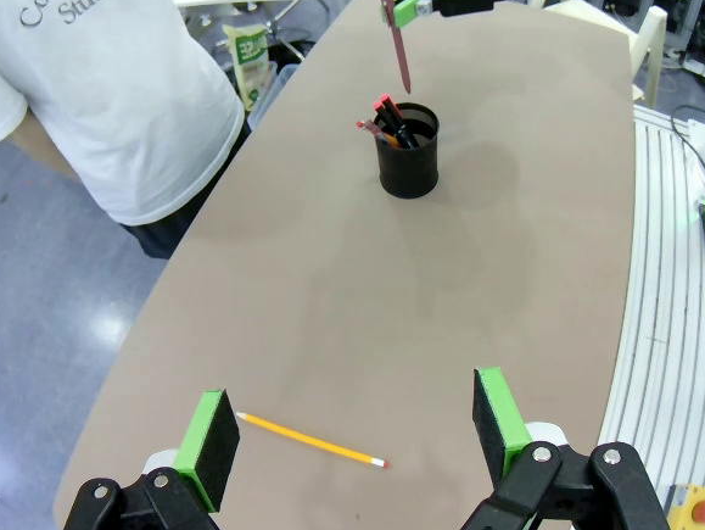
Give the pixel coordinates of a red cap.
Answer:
(382, 104)

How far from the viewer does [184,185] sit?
762mm

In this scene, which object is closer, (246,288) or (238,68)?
(246,288)

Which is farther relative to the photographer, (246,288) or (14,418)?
(14,418)

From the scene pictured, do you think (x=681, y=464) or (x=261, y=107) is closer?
(x=681, y=464)

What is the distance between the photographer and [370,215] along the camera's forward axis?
1.939ft

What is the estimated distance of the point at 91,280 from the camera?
1.805 m

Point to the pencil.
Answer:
[313, 441]

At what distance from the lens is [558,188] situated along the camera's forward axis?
56.8cm

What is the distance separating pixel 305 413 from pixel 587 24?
898mm

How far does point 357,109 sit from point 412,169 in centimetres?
21.1

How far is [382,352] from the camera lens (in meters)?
0.502

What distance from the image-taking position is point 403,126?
1.806 feet

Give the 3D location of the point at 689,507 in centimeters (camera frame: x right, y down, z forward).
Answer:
(45.7, 32.6, 40.2)

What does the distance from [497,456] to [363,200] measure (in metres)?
0.516

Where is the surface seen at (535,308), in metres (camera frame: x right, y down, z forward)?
(0.218, 0.052, 0.496)

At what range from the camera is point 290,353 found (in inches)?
20.36

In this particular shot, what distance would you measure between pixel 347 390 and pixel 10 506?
2002mm

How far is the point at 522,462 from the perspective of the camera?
3.55 inches
